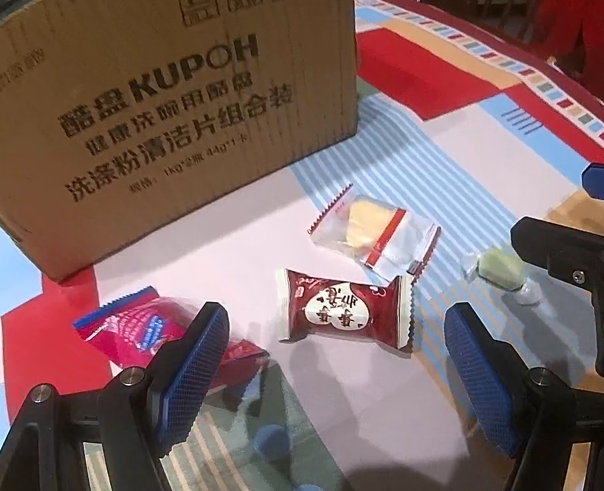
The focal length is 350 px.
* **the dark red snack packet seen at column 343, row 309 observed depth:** 14.7 centimeters
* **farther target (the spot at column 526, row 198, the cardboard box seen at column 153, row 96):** The spot at column 526, row 198
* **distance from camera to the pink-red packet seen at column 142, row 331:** 13.4 centimeters
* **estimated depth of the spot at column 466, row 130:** 23.1 centimeters
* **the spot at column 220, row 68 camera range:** 15.0 centimeters
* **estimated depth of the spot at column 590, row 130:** 22.1 centimeters
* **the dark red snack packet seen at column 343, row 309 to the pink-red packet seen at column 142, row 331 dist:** 8.7 centimeters
